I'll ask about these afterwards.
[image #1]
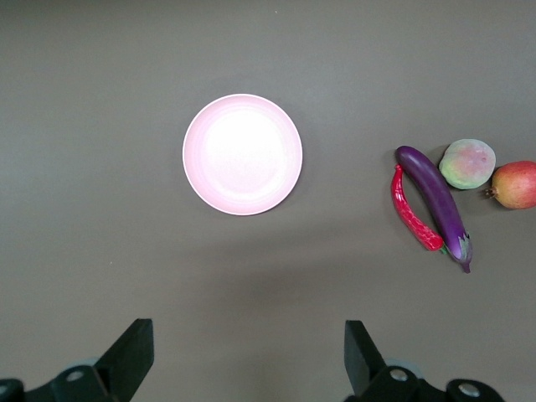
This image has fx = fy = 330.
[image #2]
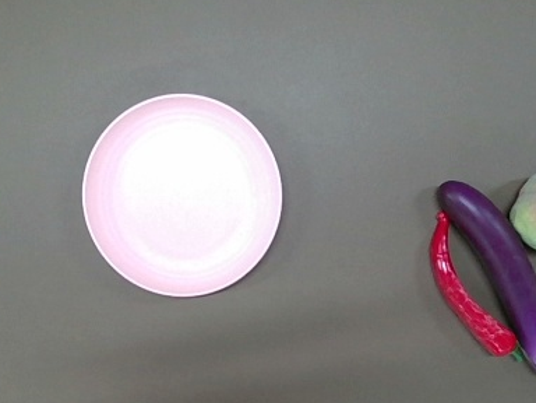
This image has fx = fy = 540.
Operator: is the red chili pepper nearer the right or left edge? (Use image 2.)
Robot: Right.
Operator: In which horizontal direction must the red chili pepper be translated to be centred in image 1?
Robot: Left.
